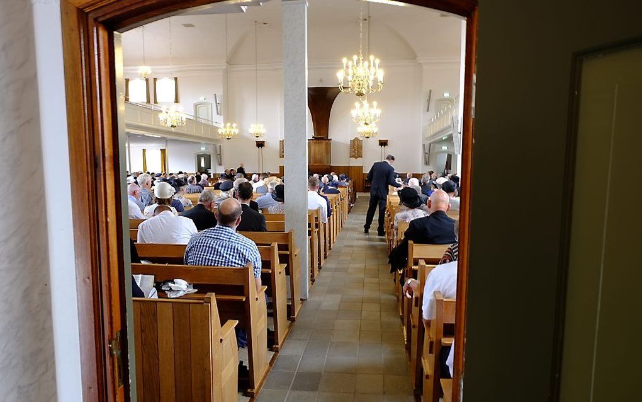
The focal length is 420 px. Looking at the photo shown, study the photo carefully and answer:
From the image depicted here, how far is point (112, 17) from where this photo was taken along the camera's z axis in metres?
1.27

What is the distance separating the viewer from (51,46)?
1253 mm

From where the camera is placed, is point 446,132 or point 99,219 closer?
point 99,219

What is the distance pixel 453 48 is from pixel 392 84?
273cm

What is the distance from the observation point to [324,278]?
5.57 m

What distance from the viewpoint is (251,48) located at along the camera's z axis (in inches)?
711

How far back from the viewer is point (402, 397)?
2830 mm

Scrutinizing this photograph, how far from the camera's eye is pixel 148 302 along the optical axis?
2.06 meters

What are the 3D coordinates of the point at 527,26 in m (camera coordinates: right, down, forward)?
(0.38, -0.32, 0.78)

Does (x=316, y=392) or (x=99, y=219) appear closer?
(x=99, y=219)

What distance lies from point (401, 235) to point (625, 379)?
3.85 metres

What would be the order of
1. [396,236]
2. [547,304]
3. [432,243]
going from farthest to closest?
1. [396,236]
2. [432,243]
3. [547,304]

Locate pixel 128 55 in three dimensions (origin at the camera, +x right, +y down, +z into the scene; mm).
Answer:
(-8129, -6140, 17875)

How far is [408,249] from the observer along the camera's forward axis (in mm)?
3684

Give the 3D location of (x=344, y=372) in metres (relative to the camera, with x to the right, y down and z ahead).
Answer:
(0.18, 1.27, 3.15)

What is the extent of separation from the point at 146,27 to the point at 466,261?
1748 cm

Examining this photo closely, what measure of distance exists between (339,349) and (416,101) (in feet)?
52.1

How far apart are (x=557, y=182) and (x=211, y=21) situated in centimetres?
1689

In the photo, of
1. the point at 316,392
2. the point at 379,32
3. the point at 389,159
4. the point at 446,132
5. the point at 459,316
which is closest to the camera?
the point at 459,316

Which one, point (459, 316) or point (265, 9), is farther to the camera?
point (265, 9)

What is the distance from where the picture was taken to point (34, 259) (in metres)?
1.30

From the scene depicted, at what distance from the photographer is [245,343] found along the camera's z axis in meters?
3.23

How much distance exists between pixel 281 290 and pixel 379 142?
1526cm
